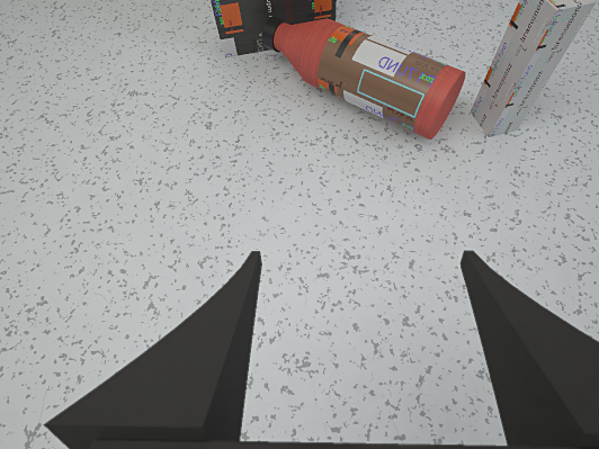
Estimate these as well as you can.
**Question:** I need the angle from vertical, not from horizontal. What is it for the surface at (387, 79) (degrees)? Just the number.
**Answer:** 44

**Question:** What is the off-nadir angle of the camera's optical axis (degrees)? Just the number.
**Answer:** 31

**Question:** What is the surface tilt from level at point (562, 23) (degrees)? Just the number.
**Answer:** 90

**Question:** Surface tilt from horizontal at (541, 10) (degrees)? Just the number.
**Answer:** 90

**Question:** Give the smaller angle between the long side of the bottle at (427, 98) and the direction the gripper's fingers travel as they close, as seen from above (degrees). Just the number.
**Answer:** 34

